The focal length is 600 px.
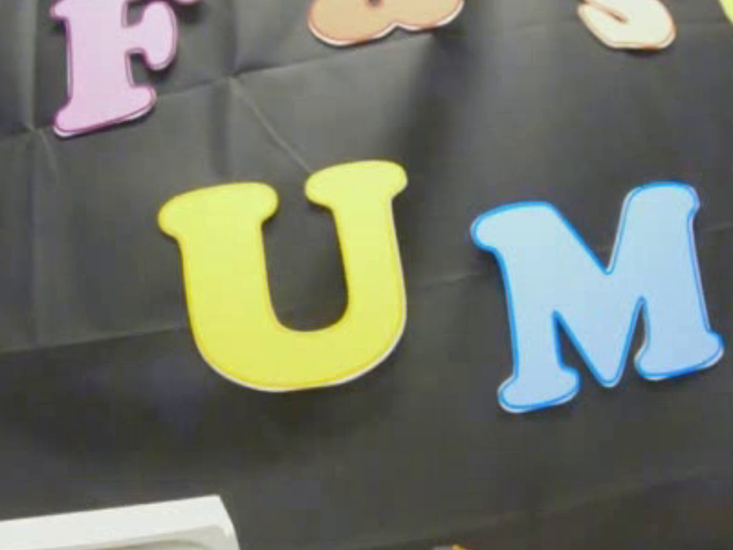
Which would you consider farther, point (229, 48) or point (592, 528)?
point (229, 48)

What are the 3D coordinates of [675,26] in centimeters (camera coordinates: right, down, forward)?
(57.5, -50.8, 86.9)

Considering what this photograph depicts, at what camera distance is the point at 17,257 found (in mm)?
822

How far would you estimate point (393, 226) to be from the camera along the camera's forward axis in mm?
831

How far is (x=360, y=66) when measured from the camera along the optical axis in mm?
880

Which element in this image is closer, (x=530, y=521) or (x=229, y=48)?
(x=530, y=521)

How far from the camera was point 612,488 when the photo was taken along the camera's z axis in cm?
76.2

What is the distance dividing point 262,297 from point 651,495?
678 mm

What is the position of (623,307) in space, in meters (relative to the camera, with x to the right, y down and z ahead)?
(0.380, 0.049, 0.800)

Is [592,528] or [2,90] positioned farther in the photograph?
[2,90]

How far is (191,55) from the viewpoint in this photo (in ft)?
2.927

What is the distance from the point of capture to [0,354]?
2.582ft

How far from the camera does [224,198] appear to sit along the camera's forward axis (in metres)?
0.840

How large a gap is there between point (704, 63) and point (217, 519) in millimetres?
1063

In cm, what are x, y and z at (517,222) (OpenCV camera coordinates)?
(22.1, -8.6, 82.8)

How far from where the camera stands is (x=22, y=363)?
0.788 metres

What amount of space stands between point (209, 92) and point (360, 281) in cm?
42.5

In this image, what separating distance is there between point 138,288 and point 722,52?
3.650ft

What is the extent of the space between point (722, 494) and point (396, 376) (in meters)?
0.580

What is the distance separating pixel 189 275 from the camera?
821 mm

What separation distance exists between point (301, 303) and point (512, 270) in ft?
1.004
